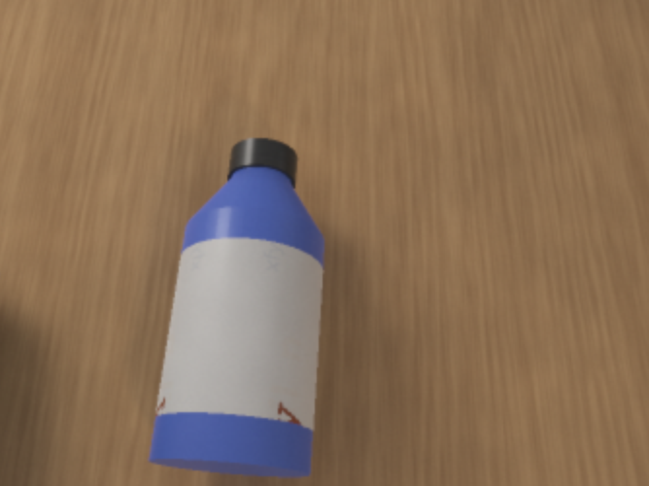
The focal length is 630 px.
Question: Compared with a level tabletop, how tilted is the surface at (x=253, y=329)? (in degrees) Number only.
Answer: 11

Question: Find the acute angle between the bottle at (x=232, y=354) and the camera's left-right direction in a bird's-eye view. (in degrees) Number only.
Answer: 87

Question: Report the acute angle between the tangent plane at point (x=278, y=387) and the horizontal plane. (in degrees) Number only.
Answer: 34

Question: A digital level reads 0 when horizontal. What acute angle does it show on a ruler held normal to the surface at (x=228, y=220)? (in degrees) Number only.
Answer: 74

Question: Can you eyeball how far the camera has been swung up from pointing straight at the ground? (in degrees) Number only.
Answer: 24

